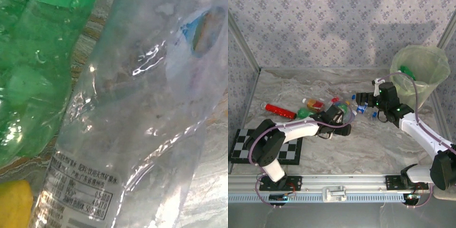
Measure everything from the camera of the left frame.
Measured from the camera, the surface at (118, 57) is 11.8 cm away.
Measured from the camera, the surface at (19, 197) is 9.2 cm away.
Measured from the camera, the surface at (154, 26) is 11.8 cm away.
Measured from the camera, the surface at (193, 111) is 12.9 cm away.
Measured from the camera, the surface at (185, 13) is 11.9 cm away.
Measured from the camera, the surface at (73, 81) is 12.4 cm away.
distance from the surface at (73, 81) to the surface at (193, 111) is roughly 6.4 cm
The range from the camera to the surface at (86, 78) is 12.1 cm.
